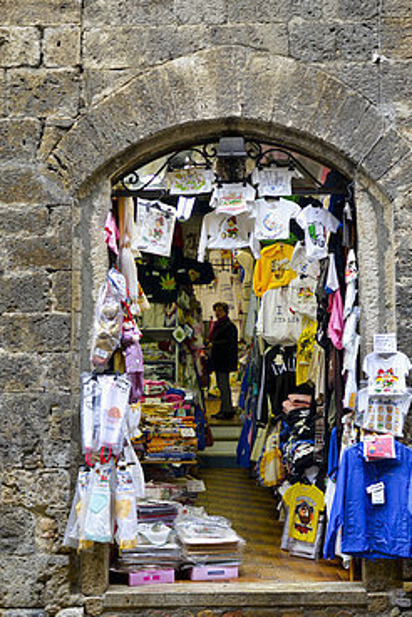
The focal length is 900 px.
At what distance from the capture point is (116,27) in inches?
203

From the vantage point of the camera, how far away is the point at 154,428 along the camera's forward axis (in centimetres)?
708

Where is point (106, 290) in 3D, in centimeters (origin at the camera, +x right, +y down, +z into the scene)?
(-57, -11, 515)

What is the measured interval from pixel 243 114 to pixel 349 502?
2.26 m

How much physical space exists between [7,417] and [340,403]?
2002mm

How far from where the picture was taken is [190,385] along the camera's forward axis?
8.29 metres

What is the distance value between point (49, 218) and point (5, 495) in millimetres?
1555

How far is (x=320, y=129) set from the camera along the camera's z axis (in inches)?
200

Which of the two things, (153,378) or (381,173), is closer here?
(381,173)

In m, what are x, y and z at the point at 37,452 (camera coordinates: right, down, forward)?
(-0.93, 0.79, 5.08)

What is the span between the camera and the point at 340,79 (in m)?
5.12

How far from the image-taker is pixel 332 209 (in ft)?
18.7

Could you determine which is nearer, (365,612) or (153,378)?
(365,612)

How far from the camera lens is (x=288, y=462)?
6393 mm

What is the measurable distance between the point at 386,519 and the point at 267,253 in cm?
189

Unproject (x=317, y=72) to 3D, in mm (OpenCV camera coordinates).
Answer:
(644, -1367, 5103)

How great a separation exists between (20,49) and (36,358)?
1795 mm

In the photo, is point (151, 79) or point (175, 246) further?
point (175, 246)

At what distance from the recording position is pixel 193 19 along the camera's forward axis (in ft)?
16.9

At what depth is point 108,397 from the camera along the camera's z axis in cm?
507

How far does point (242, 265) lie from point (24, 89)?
469cm
